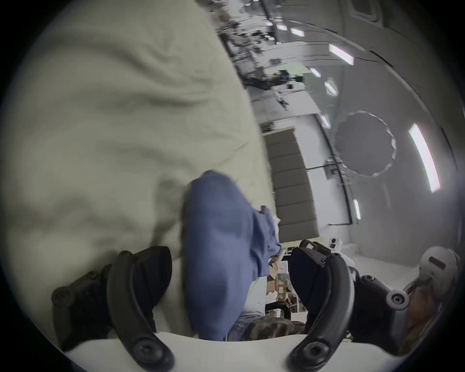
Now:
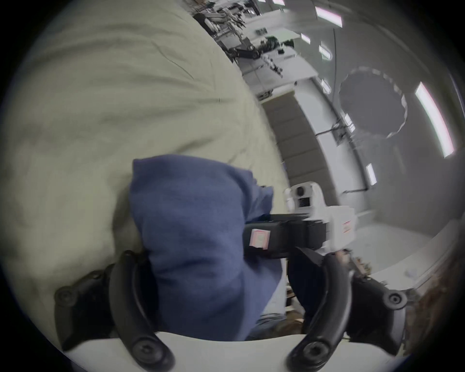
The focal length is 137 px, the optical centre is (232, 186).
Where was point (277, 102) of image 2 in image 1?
[277, 136]
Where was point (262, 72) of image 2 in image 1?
[269, 102]
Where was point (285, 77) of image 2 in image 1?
[289, 111]
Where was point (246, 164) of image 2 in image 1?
[252, 192]
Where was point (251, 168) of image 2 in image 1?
[254, 195]
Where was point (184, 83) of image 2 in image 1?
[230, 137]
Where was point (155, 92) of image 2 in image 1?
[222, 147]
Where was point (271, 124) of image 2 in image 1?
[269, 156]
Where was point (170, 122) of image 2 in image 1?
[228, 168]
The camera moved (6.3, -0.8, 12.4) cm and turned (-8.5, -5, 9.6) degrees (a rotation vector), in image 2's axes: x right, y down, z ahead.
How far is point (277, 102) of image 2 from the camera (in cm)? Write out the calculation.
In image 1: (277, 136)
Lens distortion: too large to triangulate
Depth by eye ≈ 109.7 cm
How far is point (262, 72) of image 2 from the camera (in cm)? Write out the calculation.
In image 1: (269, 102)
Lens distortion: too large to triangulate
Depth by eye ≈ 245.3 cm
